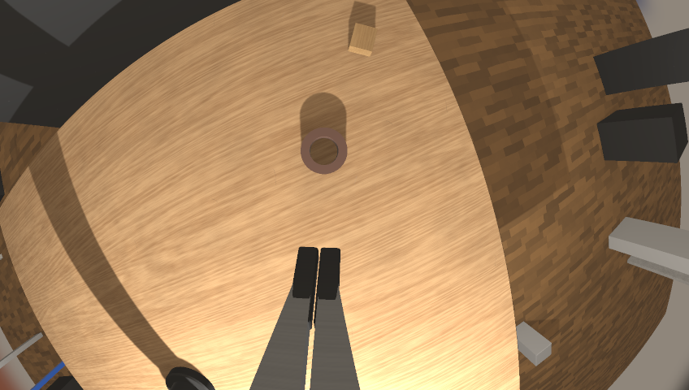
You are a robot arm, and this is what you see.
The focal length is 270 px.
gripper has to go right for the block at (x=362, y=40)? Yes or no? yes
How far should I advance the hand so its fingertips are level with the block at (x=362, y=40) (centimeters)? 26.8 cm
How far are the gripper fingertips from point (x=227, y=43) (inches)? 12.3 in
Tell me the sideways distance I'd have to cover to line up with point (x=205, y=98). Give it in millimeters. 168 mm left
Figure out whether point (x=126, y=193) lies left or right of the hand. left
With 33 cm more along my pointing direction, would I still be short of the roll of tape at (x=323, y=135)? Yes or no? no
